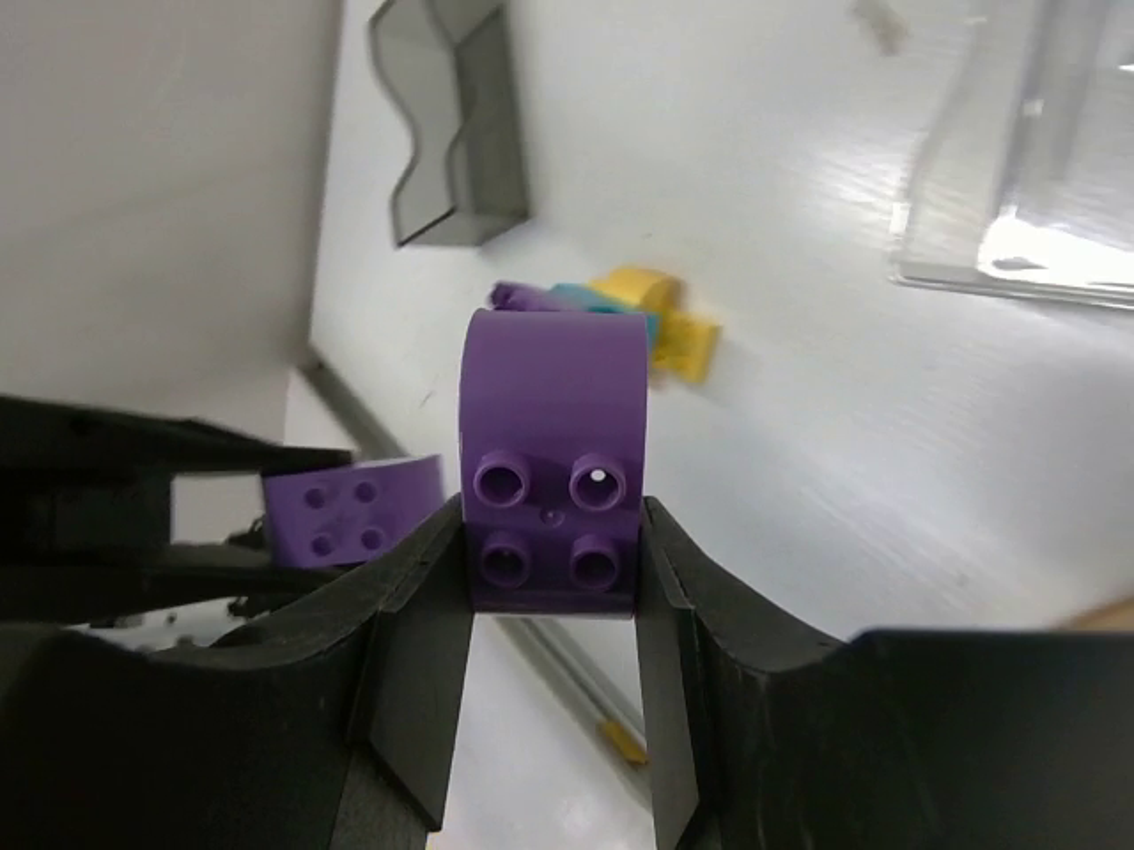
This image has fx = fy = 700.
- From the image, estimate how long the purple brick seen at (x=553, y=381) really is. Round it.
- 5 cm
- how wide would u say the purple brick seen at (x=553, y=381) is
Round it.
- 3 cm
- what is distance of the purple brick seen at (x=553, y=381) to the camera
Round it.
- 12 cm
